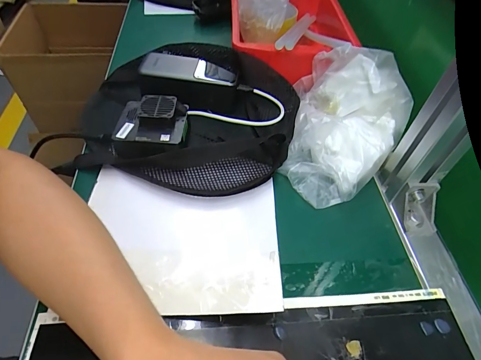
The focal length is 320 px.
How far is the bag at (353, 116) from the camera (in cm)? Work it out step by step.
Opposite edges: (345, 44), (345, 202)
Real size ~ 18.2 cm
Size in pixels = 202 - 44 = 158 px
Depth = focal length * real size / size in pixels = 320 * 18.2 / 158 = 36.9 cm
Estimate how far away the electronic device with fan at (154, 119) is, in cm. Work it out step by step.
Opposite edges: (116, 123), (186, 128)
Real size ~ 8.1 cm
Size in pixels = sqrt((186 - 116)**2 + (128 - 123)**2) = 70 px
Depth = focal length * real size / size in pixels = 320 * 8.1 / 70 = 37.0 cm
